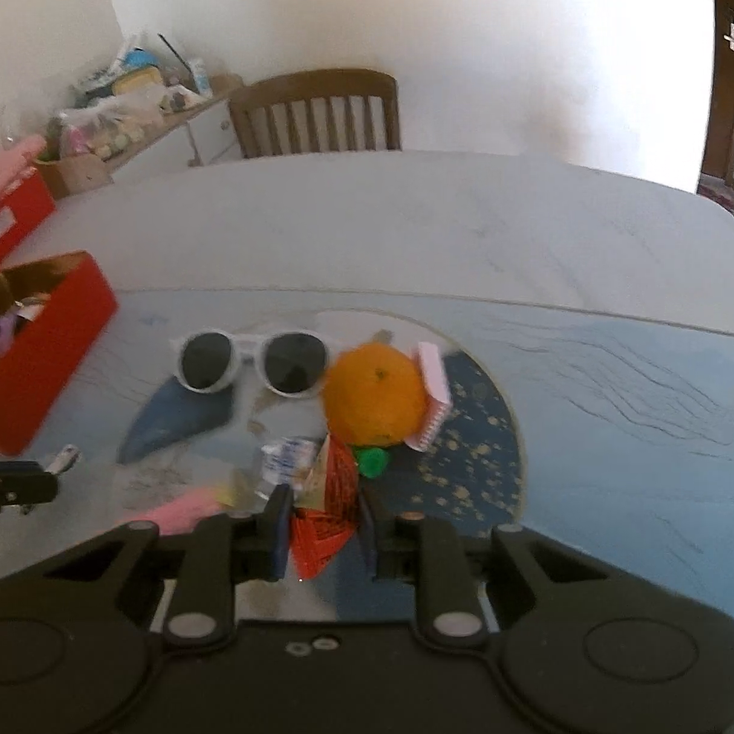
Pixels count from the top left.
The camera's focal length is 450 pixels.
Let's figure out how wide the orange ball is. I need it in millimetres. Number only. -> 50
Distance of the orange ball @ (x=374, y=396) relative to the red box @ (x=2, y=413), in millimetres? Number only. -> 265
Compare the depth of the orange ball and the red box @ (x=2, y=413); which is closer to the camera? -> orange ball
